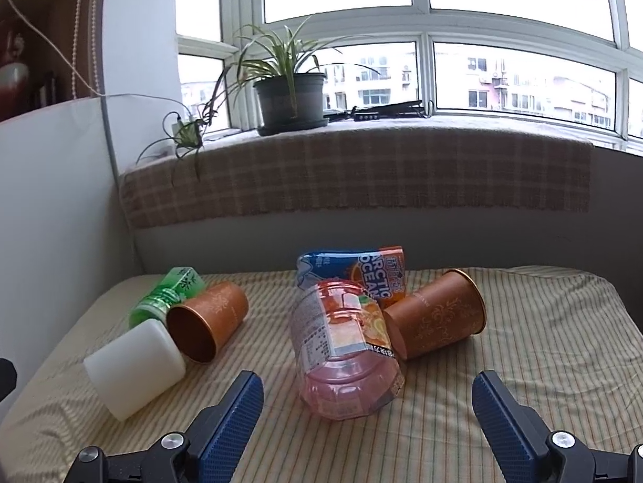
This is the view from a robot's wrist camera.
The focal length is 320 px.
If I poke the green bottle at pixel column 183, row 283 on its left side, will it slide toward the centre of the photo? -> yes
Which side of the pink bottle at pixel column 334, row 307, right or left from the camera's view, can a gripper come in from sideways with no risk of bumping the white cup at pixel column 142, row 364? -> right
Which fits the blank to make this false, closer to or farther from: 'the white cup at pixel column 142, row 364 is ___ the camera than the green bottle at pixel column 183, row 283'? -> farther from
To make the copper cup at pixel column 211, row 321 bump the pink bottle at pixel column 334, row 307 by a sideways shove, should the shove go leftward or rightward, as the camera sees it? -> rightward
